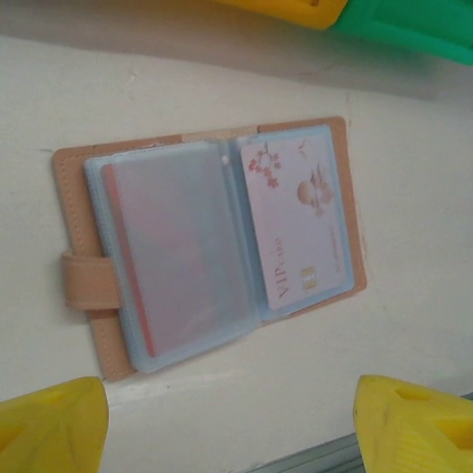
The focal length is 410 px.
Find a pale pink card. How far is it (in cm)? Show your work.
Pixel: (297, 227)
Edge pixels: (283, 131), (315, 303)
Apparent size = sqrt((315 - 283)^2 + (303 - 131)^2) = 175 px
Real size: about 9.5 cm
Depth = focal length * real size / apparent size = 410 * 9.5 / 175 = 22.3 cm
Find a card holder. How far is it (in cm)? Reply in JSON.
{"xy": [172, 258], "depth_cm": 18.6}
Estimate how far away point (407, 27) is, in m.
0.210
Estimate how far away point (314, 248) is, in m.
0.225
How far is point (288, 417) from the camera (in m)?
0.229
